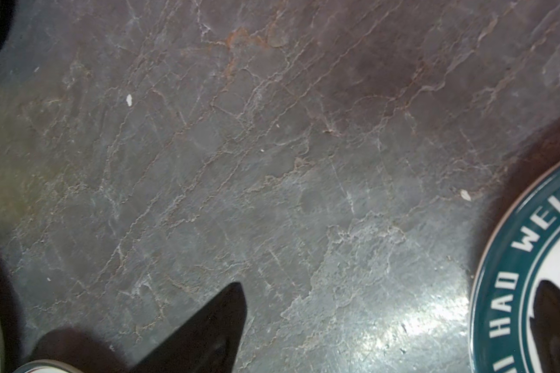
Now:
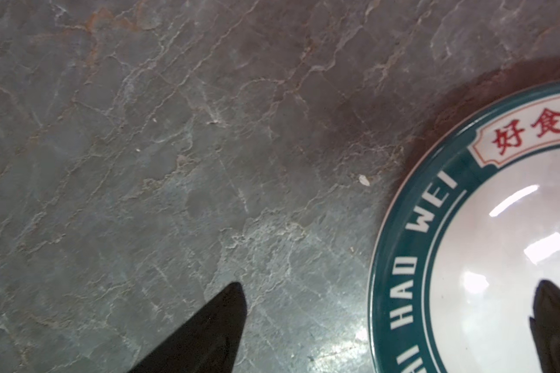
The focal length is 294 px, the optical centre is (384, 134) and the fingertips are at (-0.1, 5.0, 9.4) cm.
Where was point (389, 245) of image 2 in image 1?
[494, 260]
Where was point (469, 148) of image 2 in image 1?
out of view
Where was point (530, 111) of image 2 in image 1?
out of view
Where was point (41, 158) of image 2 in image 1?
[184, 150]
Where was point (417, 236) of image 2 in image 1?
[521, 255]
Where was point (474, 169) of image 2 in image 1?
out of view
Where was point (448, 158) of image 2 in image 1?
out of view
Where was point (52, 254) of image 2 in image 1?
[188, 231]
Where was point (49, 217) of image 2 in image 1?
[187, 200]
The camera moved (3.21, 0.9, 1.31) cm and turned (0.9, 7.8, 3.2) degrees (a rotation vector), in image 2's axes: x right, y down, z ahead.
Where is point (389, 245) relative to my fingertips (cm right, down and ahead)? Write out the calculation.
In image 1: (494, 260)
Lens distortion: small
With the camera's turn undone = (494, 260) rotated by (-0.9, -7.8, -3.2) degrees = (458, 255)
Disparity in x = 458 - 389 = 69 px
Pixels from centre = 458 - 384 = 74 px
Depth = (focal length * move right - pixels from centre * move ahead) / disparity = (294 * 3.21 - 74 * 1.31) / 69 = (943.74 - 96.94) / 69 = 846.8 / 69 = 12.3 cm
Right of the camera ≈ 0.2 cm
Down from the camera ≈ 4.4 cm
Offset = (right, down, depth) - fingertips = (0.2, 4.4, 12.3) - (-0.1, 5.0, 9.4) = (0.3, -0.6, 2.9) cm
Would the fingertips close on that exact spot? no
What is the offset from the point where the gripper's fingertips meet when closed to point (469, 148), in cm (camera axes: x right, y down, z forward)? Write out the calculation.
In image 1: out of view, so can't triangulate
Depth by eye ≈ 12.1 cm
Right of the camera = (x - centre x) * depth / focal length = (469 - 384) * 12.1 / 294 = 3.5 cm
Down from the camera = (y - centre y) * depth / focal length = (148 - 134) * 12.1 / 294 = 0.6 cm
Offset = (right, down, depth) - fingertips = (3.5, 0.6, 12.1) - (-0.1, 5.0, 9.4) = (3.6, -4.4, 2.7) cm
Would the fingertips close on that exact spot? no
